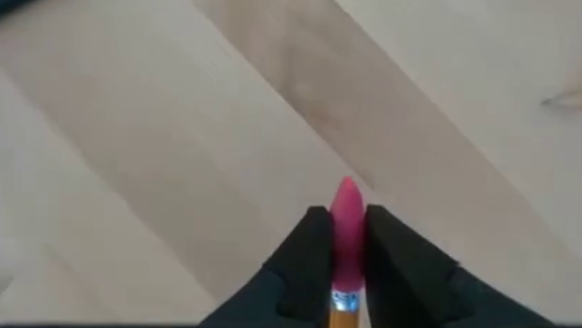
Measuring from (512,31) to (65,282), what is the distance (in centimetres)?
25.0

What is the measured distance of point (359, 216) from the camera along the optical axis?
10.3 cm

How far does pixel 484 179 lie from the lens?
0.207 metres

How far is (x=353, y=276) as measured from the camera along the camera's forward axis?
0.100m

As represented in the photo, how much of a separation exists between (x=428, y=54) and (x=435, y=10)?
20 millimetres

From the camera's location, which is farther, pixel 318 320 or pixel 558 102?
pixel 558 102

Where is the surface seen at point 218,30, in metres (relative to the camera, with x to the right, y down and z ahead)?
(-0.034, -0.064, 0.217)

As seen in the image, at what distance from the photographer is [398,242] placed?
8.5cm

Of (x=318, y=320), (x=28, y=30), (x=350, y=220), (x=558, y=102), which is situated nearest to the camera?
(x=318, y=320)

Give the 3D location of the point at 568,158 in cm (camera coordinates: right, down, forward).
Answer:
(12.5, -0.2, 20.1)

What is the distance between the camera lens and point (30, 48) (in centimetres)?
23.1

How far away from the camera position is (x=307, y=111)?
0.215 m

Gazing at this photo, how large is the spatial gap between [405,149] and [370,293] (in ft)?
0.410

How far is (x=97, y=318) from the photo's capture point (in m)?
0.241

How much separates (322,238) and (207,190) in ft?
0.482

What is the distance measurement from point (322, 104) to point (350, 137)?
2.0cm

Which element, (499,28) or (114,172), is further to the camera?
(114,172)

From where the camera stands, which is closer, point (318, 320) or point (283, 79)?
point (318, 320)

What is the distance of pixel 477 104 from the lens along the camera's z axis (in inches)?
8.04

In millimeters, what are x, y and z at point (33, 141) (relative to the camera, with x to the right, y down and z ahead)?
(-131, -12, 236)

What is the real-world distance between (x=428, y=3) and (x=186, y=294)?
0.596ft

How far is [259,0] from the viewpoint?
8.40 inches

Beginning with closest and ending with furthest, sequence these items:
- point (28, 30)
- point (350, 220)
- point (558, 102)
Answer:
point (350, 220) → point (558, 102) → point (28, 30)
